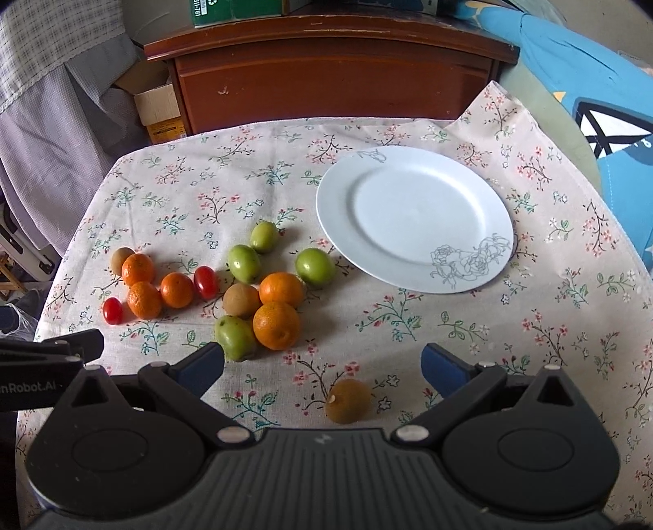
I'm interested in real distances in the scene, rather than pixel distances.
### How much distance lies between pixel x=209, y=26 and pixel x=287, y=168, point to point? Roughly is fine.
~21 centimeters

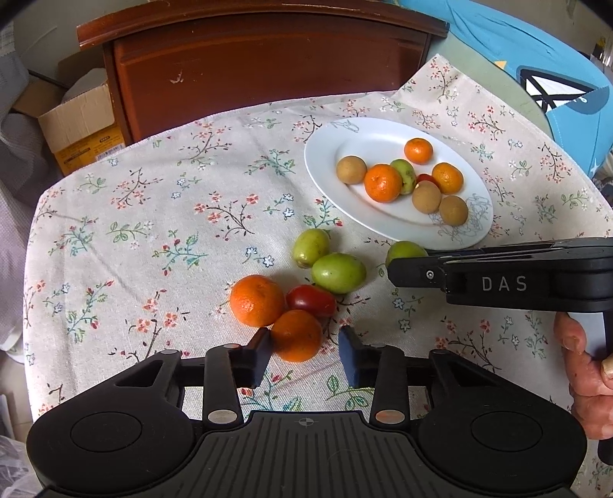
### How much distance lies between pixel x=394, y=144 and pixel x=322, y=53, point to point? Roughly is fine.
~15 centimeters

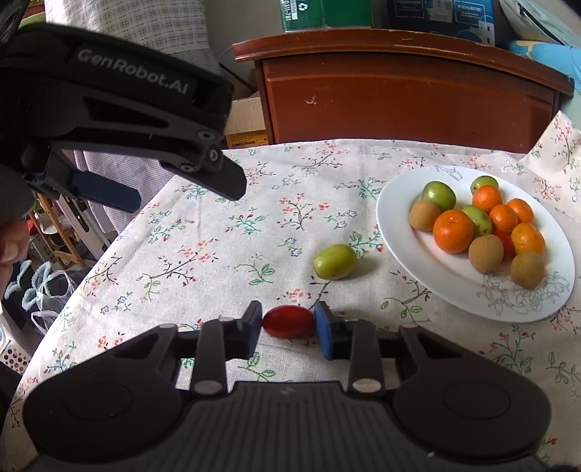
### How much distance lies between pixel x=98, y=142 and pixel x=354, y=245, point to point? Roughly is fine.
~19 centimeters

